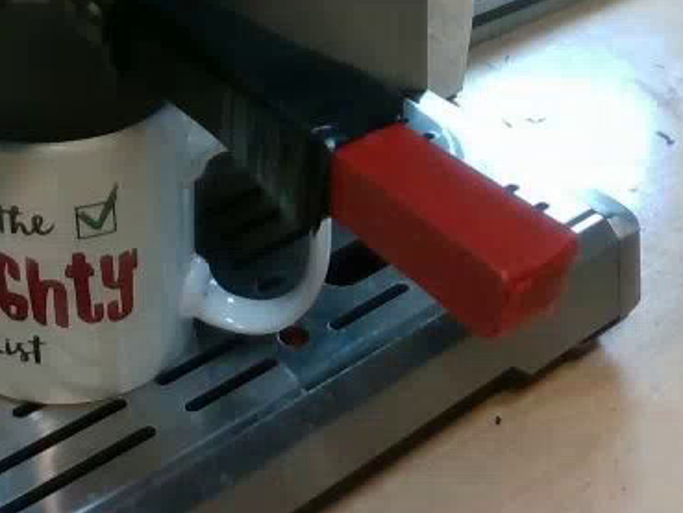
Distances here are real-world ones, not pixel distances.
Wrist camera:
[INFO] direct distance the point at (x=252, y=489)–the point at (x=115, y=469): 42 millimetres.
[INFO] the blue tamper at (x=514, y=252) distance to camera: Not visible.
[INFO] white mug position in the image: (x=49, y=215)
